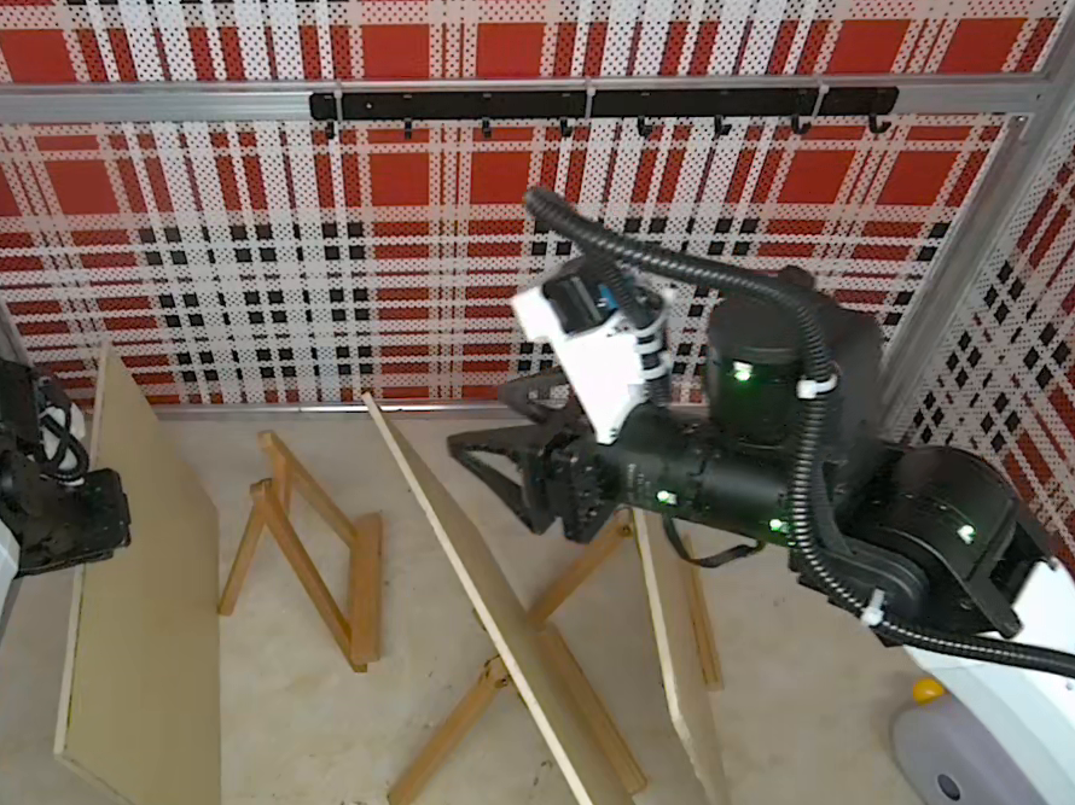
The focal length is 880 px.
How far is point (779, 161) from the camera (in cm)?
99.4
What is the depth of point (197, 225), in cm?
105.3
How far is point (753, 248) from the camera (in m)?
1.09
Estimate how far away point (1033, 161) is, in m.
0.94
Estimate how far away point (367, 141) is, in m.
0.97
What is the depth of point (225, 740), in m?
0.93
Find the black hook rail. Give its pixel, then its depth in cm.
(808, 105), 90.3 cm
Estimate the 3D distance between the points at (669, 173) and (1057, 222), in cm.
40.2
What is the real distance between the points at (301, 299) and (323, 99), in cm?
30.0
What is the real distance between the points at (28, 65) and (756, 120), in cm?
76.5
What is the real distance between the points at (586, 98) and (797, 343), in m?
0.62
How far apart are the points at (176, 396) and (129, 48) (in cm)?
49.2
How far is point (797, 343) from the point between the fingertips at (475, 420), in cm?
22.2
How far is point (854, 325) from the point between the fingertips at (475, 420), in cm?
23.7
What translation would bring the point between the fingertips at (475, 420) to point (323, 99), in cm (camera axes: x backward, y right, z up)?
-33.4, -13.4, 35.1
